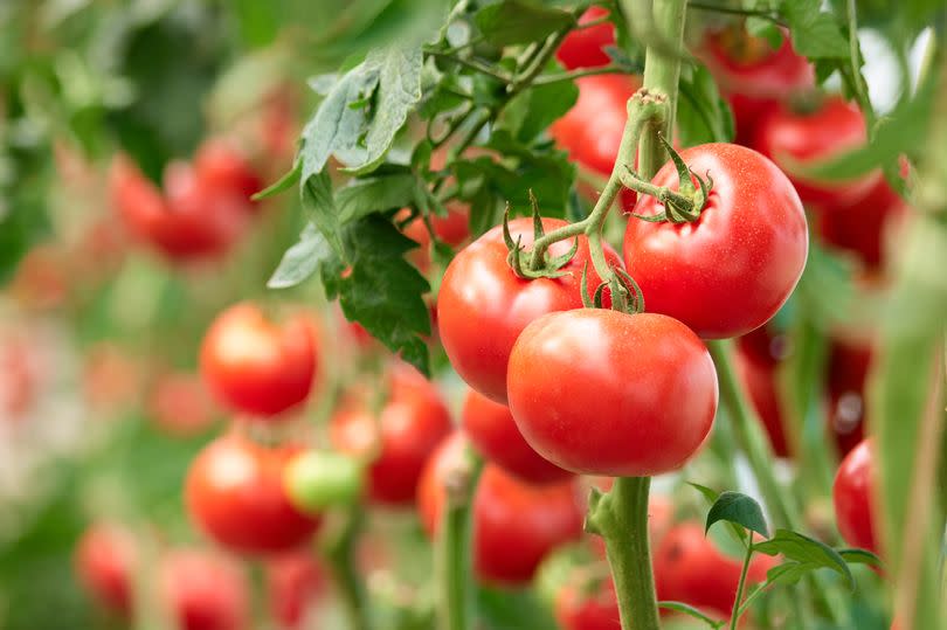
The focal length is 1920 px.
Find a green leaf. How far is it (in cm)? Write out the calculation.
Location: (382, 288)
Endpoints: (353, 222), (424, 373)
Span in the image = sqrt((424 - 353)**2 + (373 - 222)**2) = 167 px
Actual span ~ 6.6 cm
Distance from the camera = focal length * actual span / span in the image = 1920 * 6.6 / 167 = 75.9 cm
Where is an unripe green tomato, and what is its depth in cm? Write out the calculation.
Location: (323, 480)
Endpoints: (283, 484), (364, 476)
Span in the image = sqrt((364 - 283)**2 + (484 - 476)**2) = 81 px
Actual span ~ 5.0 cm
Distance from the camera = focal length * actual span / span in the image = 1920 * 5.0 / 81 = 118.5 cm
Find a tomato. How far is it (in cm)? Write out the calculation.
Location: (612, 390)
Endpoints: (509, 374), (714, 407)
Span in the image = sqrt((714 - 509)**2 + (407 - 374)**2) = 208 px
Actual span ~ 6.8 cm
Distance from the camera = focal length * actual span / span in the image = 1920 * 6.8 / 208 = 62.8 cm
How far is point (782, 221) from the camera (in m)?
0.648
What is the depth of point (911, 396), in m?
0.475
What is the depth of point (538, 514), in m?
1.145
